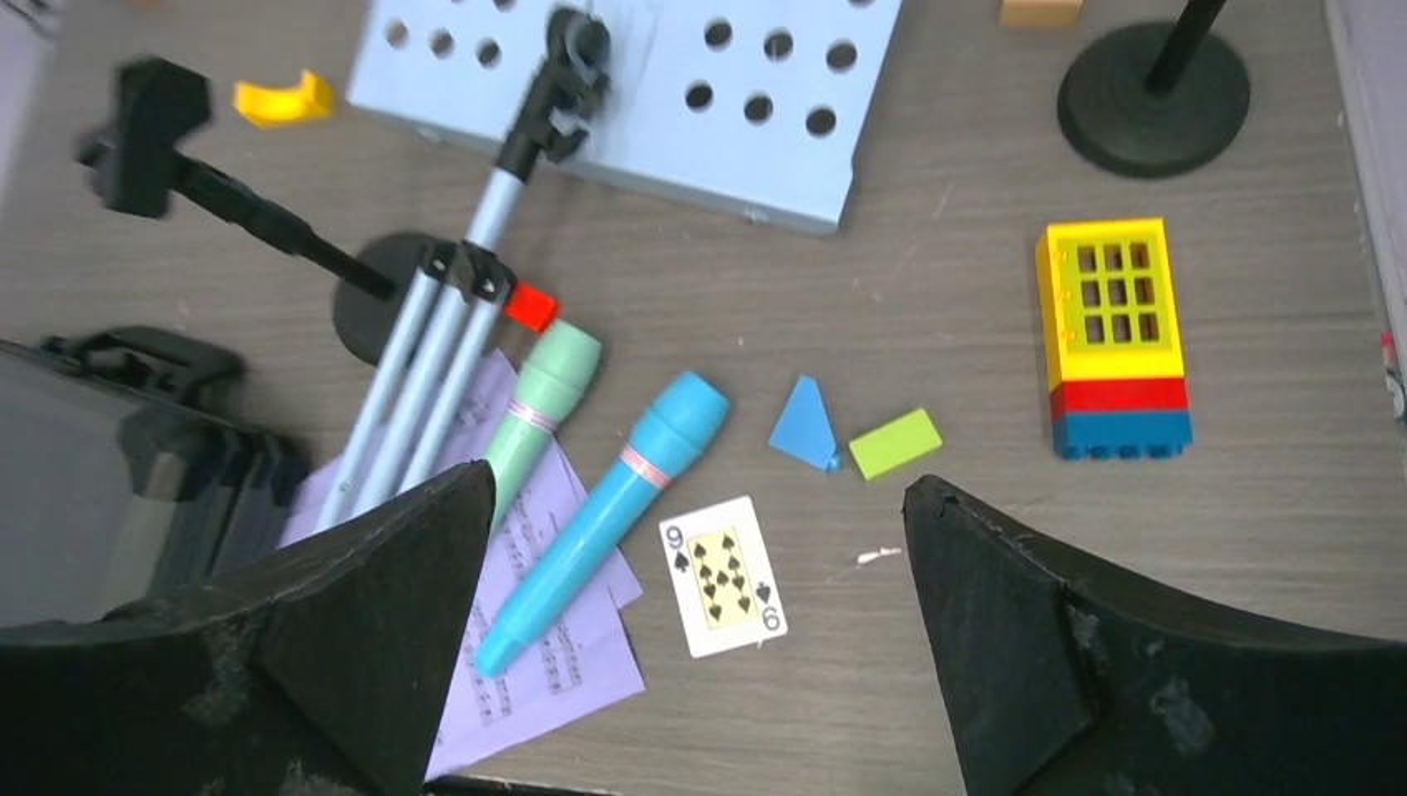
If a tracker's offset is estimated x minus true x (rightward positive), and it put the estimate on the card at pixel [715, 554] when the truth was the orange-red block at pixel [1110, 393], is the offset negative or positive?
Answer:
negative
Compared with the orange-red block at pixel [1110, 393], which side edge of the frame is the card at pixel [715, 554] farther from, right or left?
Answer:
right
